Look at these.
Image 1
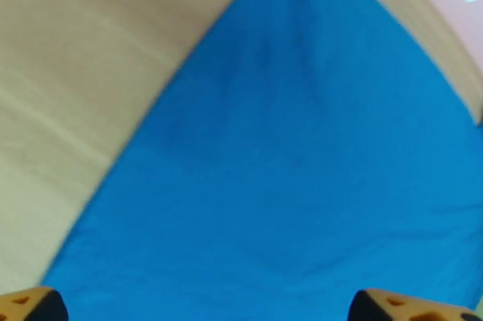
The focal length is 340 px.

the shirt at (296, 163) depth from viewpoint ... 29 centimeters
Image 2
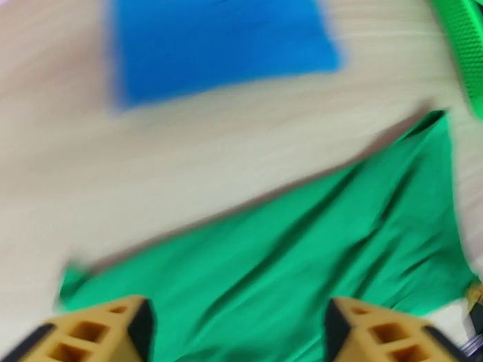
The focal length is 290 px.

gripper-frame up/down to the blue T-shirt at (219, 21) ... 9 centimeters up
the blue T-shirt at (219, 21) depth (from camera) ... 27 centimeters
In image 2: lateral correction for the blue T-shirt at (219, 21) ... left
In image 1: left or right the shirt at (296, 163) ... right
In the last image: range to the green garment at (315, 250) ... 28 centimeters
